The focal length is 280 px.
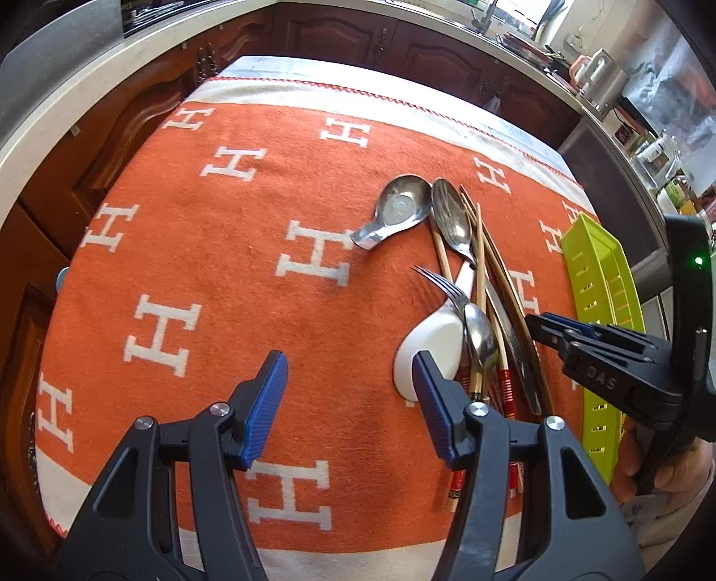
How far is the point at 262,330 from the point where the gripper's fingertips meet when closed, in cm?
5.5

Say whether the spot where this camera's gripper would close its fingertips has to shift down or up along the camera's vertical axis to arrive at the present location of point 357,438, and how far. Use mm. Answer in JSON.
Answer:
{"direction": "down", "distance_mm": 53}

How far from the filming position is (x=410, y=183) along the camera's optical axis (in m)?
0.215

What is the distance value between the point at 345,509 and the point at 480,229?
0.223 m

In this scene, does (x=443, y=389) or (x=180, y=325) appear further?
(x=180, y=325)

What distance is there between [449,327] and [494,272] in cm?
8.3

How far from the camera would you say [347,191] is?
21.1 centimetres

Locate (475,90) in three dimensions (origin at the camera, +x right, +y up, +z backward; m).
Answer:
(0.414, 0.630, -0.680)

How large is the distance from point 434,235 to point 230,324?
6.26 inches

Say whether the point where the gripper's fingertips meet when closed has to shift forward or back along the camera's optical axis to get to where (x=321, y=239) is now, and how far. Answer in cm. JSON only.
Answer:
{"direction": "forward", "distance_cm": 5.5}

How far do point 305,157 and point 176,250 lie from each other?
132 mm

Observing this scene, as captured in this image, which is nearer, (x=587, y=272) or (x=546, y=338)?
(x=546, y=338)

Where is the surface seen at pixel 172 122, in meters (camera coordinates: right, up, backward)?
(-0.191, 0.170, -0.213)

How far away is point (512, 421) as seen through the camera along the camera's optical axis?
0.234 feet

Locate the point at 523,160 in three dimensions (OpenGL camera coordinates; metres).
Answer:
(0.260, 0.181, -0.326)

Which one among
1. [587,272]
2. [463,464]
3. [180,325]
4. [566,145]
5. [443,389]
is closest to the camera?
[463,464]

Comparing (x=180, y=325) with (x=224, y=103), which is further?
(x=224, y=103)

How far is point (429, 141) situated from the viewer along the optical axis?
27.4cm

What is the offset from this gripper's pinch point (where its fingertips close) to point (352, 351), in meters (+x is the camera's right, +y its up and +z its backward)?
(0.001, -0.007, -0.027)

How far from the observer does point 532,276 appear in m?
0.219

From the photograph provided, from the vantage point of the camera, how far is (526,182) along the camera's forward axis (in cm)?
29.6

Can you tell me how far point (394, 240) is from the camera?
0.199 m

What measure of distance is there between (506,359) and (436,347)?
2.76 inches

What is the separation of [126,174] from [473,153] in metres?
0.378

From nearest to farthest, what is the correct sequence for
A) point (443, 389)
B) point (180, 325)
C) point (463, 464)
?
1. point (463, 464)
2. point (443, 389)
3. point (180, 325)

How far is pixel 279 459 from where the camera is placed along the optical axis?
0.121m

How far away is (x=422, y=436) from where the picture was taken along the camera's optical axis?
141mm
